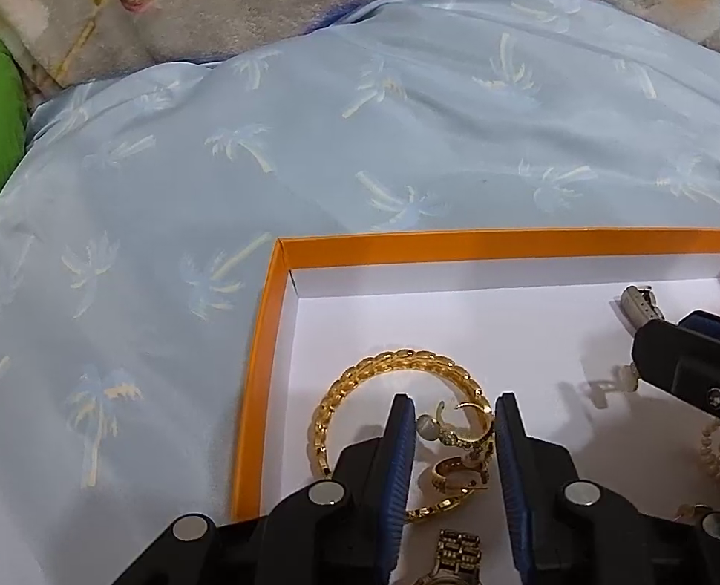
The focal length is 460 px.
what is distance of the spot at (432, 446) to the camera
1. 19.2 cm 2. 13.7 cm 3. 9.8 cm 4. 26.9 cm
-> 2
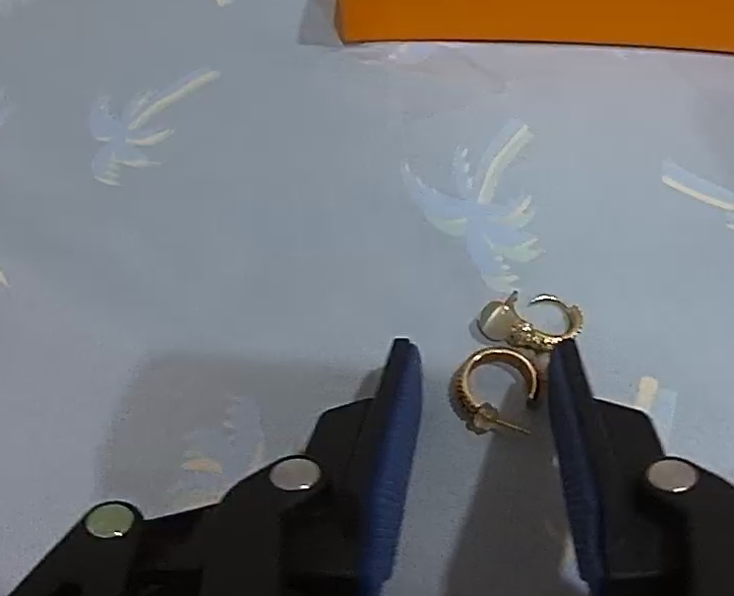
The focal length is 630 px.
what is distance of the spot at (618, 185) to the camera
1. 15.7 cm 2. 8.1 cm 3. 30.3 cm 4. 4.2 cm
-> 1
